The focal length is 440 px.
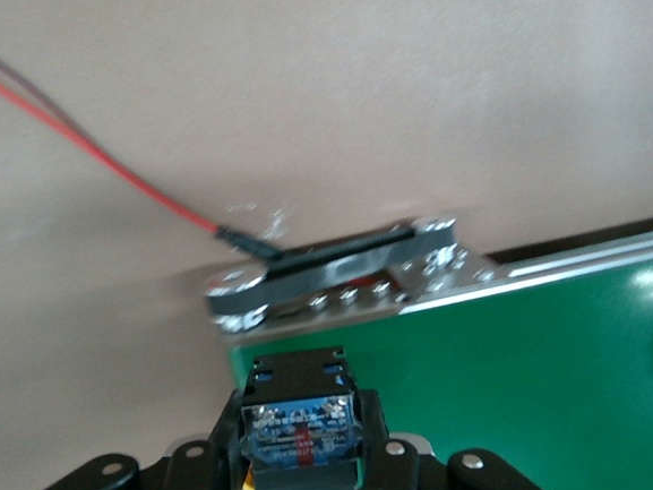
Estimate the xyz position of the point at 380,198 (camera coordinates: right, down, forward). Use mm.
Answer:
(31, -26, 248)

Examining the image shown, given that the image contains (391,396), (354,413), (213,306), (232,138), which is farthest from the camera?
(232,138)

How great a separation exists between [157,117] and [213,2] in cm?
6.2

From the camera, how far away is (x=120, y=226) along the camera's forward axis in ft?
0.772

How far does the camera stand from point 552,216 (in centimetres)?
26.4

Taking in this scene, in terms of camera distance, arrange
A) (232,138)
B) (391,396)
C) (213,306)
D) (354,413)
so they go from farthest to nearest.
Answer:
(232,138) > (391,396) > (213,306) > (354,413)

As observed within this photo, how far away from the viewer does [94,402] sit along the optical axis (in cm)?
26.1

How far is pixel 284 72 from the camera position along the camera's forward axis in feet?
0.738

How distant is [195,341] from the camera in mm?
258

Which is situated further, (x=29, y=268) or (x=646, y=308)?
(x=29, y=268)

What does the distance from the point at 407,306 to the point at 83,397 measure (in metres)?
0.202

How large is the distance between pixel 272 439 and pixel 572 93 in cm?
24.2

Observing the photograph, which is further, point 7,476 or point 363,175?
point 7,476

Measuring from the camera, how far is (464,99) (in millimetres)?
239

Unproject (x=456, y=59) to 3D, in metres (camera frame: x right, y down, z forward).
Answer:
(0.070, -0.099, 0.233)

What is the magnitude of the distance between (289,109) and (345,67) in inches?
1.43

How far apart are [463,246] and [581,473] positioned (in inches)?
5.38

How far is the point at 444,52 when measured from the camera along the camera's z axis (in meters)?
0.232

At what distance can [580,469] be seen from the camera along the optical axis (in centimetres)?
22.8

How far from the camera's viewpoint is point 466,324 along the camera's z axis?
0.198 metres

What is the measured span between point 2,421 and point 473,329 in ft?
0.887

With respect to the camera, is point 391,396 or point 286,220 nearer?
point 391,396

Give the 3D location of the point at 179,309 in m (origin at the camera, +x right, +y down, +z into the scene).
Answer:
(-0.084, 0.037, 0.252)
